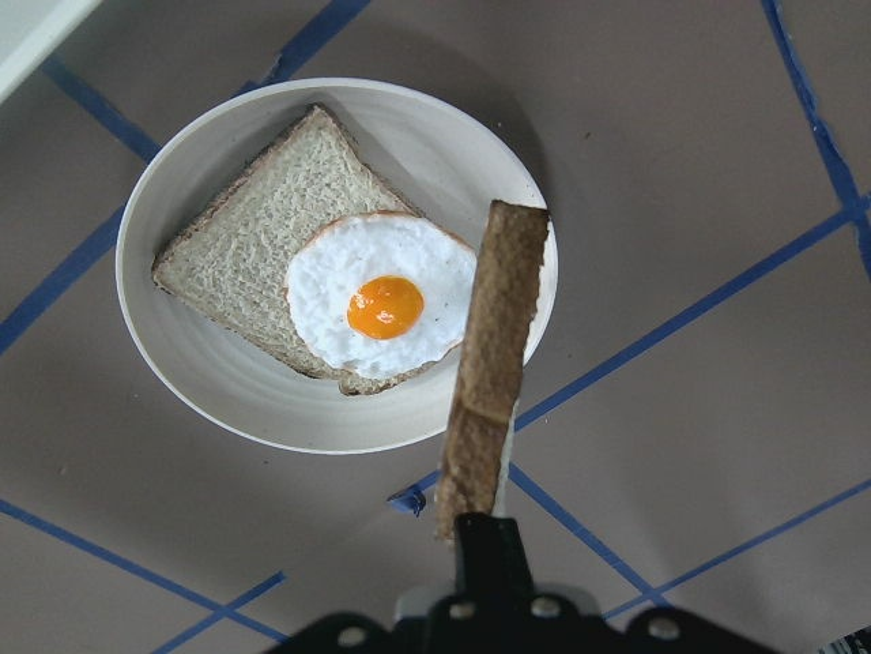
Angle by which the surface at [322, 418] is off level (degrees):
37 degrees
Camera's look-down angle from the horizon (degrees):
54 degrees
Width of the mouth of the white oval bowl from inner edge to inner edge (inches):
7 inches
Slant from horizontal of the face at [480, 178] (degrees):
36 degrees
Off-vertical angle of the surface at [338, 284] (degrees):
79 degrees
